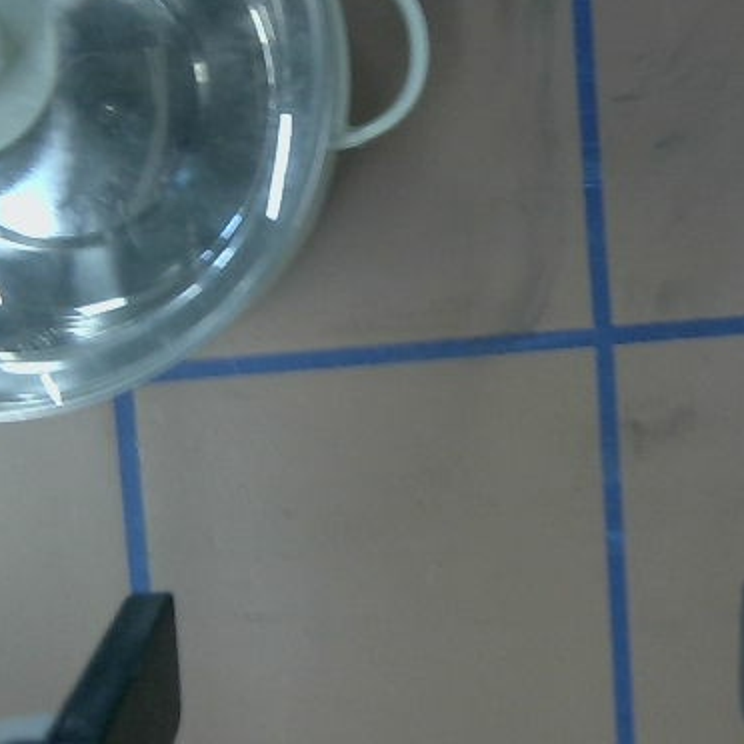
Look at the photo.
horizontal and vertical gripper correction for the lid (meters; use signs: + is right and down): (-0.134, -0.116)
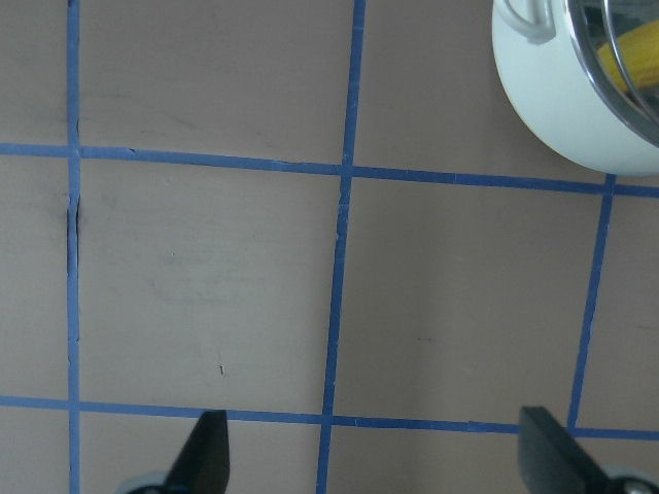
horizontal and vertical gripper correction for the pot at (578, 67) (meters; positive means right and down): (0.143, -0.156)
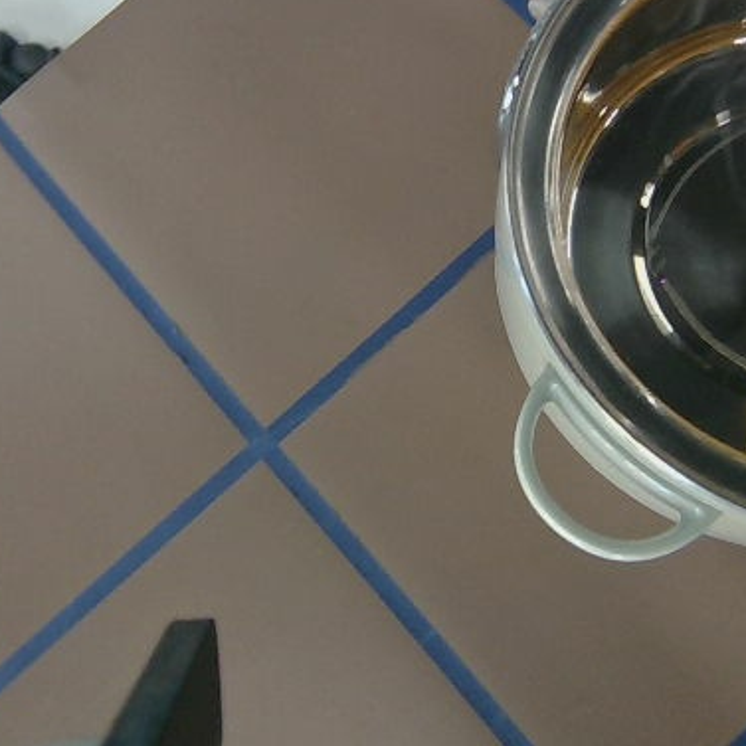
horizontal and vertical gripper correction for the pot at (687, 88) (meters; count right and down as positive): (0.099, -0.125)
